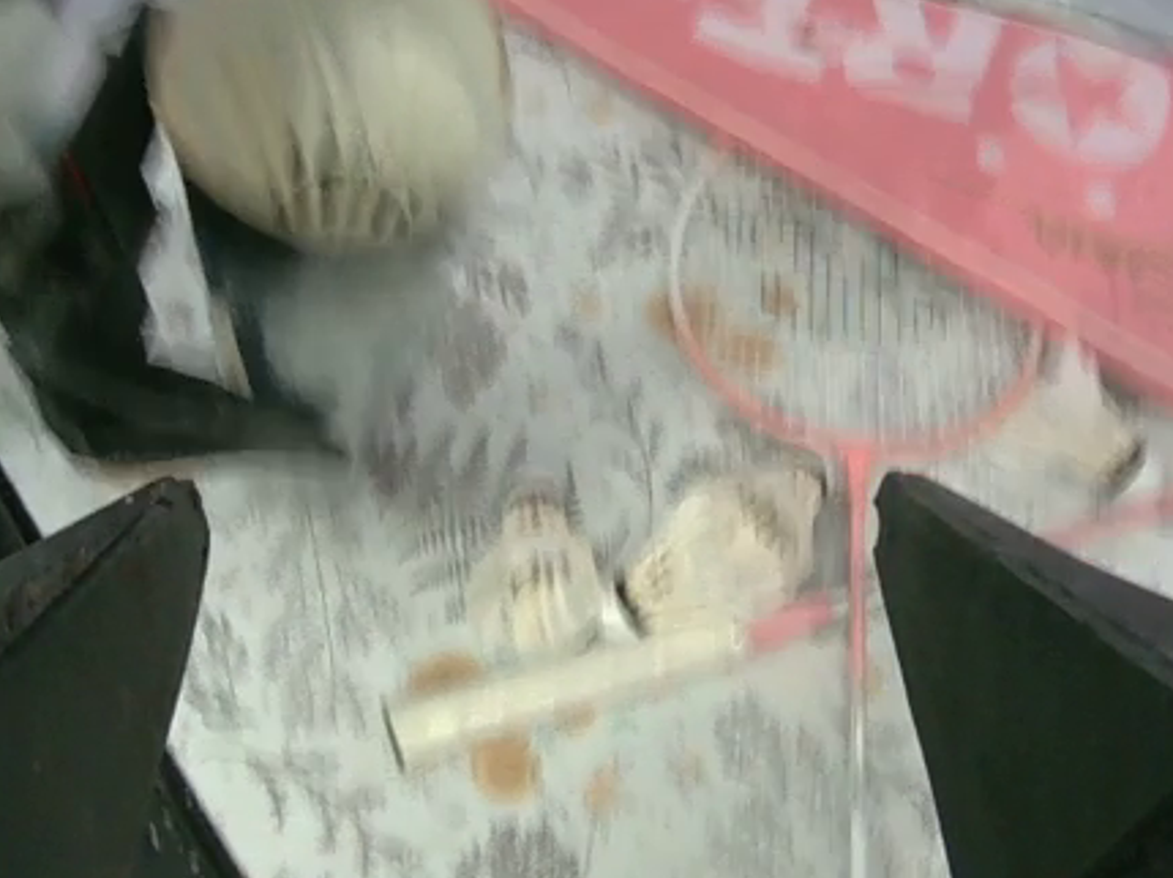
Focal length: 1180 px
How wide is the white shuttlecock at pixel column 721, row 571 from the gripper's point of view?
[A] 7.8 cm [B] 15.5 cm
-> [A]
